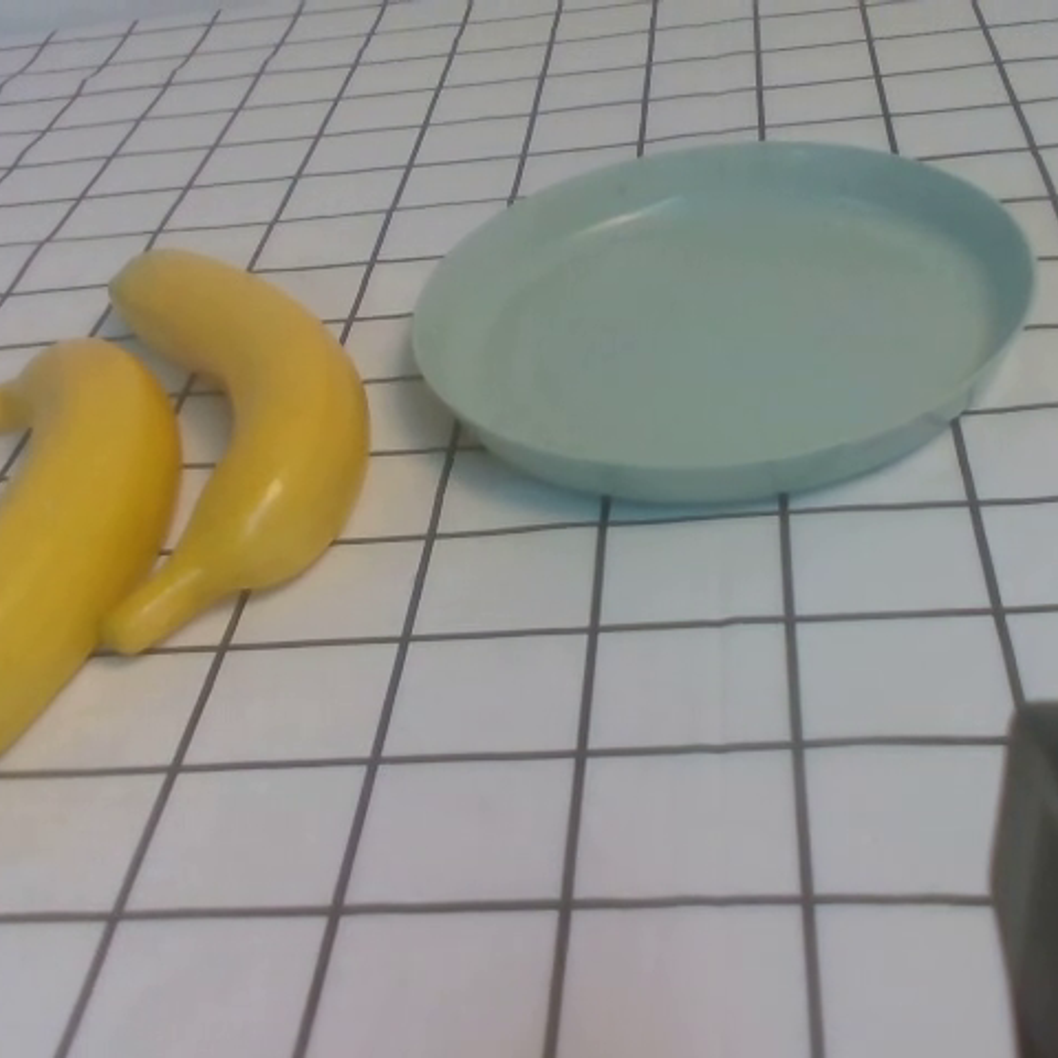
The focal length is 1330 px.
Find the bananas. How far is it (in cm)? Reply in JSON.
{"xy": [29, 554], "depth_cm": 35.6}
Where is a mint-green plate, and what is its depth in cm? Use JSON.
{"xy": [735, 309], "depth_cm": 47.2}
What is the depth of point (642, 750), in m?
0.322
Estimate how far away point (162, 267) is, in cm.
50.0
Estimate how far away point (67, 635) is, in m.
0.358
